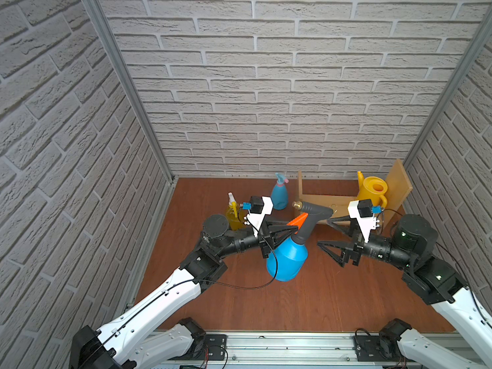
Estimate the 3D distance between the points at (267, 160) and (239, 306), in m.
0.670
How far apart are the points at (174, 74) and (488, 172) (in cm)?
110.0
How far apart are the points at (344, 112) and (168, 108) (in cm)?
72.5
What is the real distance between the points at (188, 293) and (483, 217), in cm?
89.8
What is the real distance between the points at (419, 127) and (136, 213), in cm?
125.1
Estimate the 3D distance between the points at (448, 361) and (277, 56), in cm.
98.1
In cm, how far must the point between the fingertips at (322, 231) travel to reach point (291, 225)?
8.1
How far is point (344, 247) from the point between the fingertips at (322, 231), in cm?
9.3
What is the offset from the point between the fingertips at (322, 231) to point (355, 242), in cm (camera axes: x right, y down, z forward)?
5.8, 1.4, -7.4
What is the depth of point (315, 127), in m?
1.044
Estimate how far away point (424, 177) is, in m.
1.072
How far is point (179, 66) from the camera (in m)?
0.855
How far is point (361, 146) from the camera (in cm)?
112.2
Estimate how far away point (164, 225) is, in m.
1.047
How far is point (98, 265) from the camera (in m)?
0.761
